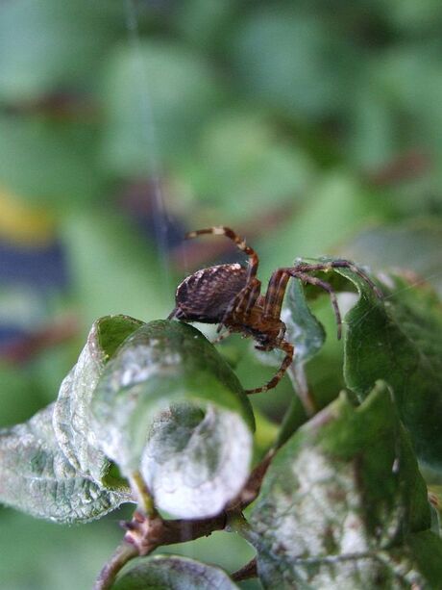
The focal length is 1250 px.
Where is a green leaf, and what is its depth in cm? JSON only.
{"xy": [341, 500], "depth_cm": 13.3}
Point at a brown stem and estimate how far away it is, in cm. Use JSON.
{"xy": [177, 528], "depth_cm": 14.1}
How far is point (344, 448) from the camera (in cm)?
13.2
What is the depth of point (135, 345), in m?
0.135
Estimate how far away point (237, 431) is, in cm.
13.0
